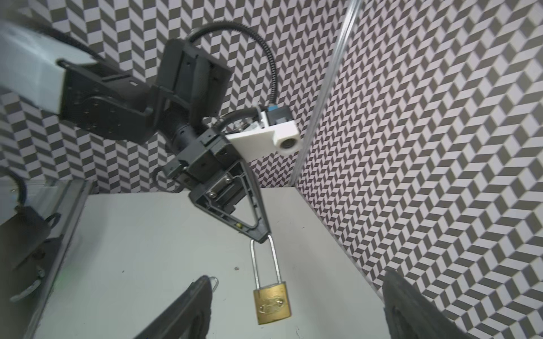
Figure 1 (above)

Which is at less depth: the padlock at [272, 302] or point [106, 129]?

Comparing the padlock at [272, 302] with point [106, 129], the nearer to the camera is the padlock at [272, 302].

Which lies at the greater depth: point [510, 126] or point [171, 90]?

Of the two, point [510, 126] and point [171, 90], the farther is point [510, 126].

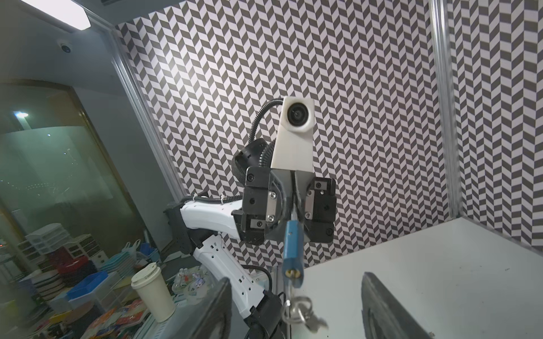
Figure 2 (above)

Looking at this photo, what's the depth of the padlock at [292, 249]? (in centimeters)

Looking through the camera, the padlock at [292, 249] is about 9.8 cm away.

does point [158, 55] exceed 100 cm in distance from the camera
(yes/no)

No

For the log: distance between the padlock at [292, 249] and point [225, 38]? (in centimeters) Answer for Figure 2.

distance from the padlock at [292, 249] to point [225, 38] is roughly 70.2 cm

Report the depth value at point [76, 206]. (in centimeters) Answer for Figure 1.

From the look of it, point [76, 206] is 48.2 cm from the camera.

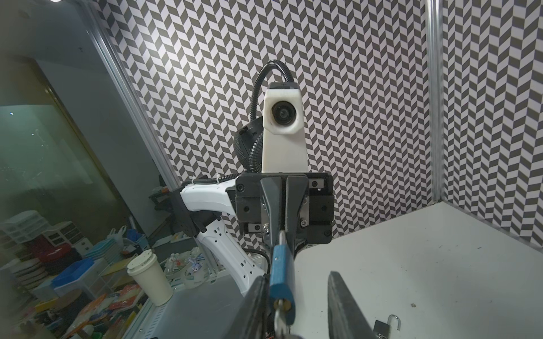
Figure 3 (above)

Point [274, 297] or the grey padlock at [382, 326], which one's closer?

Of the grey padlock at [382, 326] and point [274, 297], the one in front from the camera's view is point [274, 297].

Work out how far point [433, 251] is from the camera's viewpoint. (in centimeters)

In this image, the depth of point [433, 251] is roughly 59.4 cm.

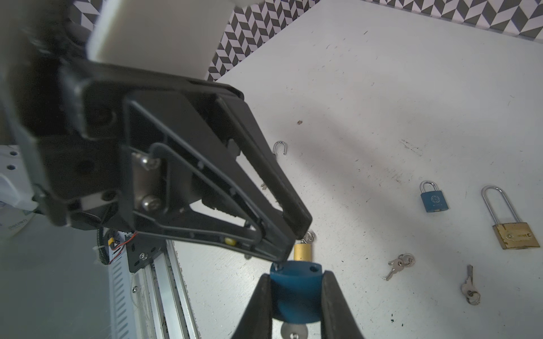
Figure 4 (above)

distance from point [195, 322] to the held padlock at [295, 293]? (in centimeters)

Measured in 3D, the distance from point [195, 322] to the held padlock at [295, 293] is 28.7 cm.

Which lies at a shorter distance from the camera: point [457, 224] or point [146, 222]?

Weighing point [457, 224] against point [146, 222] for camera distance, the nearer is point [146, 222].

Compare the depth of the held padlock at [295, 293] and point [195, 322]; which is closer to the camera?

Of the held padlock at [295, 293] and point [195, 322], the one in front from the camera's view is the held padlock at [295, 293].

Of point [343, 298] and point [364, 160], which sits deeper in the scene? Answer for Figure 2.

Out of point [343, 298] and point [364, 160], the one further from the camera is point [364, 160].

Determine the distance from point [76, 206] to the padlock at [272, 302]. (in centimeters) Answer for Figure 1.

As the crow flies, point [76, 206] to the padlock at [272, 302] is 62.3 cm.

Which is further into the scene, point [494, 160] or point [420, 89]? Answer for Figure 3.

As for point [494, 160] and point [420, 89], the farther away is point [420, 89].

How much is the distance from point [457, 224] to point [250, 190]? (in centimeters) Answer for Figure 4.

Taking depth into account, point [457, 224] and point [250, 190] are 28.1 cm apart.

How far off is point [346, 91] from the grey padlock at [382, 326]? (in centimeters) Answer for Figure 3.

Measured in 3D, the distance from the grey padlock at [382, 326] to point [346, 91] is 65.8 cm.

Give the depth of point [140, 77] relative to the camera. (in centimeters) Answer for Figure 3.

In camera coordinates, point [140, 77] has a depth of 56.8 cm.

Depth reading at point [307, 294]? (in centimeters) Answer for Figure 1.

The z-distance from the camera to point [307, 294] is 49.8 cm.

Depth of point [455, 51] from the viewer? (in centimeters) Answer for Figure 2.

The distance from the camera to point [455, 51] is 59.8 cm.

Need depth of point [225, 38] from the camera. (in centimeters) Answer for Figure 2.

The z-distance from the camera to point [225, 38] is 59.3 cm.

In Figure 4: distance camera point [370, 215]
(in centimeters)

The distance from the camera to point [370, 215] is 27.2 cm.

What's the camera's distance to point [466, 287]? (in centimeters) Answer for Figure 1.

The estimated depth of point [466, 287] from the camera is 41.6 cm.

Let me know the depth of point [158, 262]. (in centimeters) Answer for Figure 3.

The distance from the camera to point [158, 262] comes out to 69.2 cm.

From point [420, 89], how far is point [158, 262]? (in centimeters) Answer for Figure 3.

The distance of point [420, 89] from point [158, 262] is about 113.0 cm.

